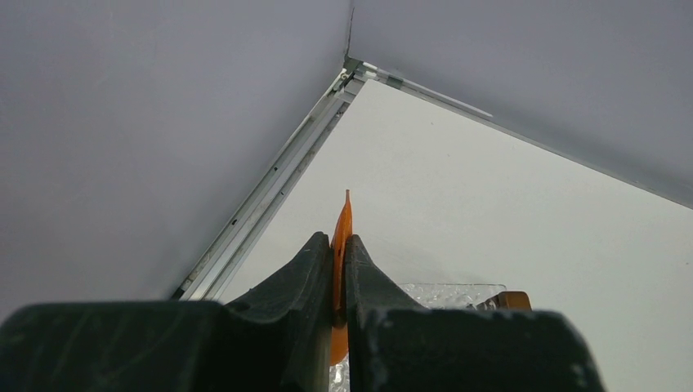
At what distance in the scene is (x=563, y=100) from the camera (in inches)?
16.15

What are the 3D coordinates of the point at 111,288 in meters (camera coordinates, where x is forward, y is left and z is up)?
(0.262, 0.179, -0.066)

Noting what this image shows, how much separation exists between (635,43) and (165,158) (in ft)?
1.410

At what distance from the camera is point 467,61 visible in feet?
1.408

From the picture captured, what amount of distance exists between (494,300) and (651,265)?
0.232m

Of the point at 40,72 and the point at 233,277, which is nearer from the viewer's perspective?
the point at 40,72

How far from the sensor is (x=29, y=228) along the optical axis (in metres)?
0.182

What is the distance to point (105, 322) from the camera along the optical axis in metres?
0.033

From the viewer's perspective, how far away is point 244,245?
365mm

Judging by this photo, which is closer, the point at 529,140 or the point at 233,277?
the point at 233,277

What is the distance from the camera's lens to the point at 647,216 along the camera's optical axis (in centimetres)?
39.8

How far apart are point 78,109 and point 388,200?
0.902ft

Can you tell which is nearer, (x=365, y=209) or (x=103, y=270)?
(x=103, y=270)

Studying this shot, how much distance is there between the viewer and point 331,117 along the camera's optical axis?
1.504 feet

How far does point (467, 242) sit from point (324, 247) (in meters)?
0.275

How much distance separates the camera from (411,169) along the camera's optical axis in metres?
0.404

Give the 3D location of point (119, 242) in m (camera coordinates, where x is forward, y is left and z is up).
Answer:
(0.249, 0.164, -0.030)
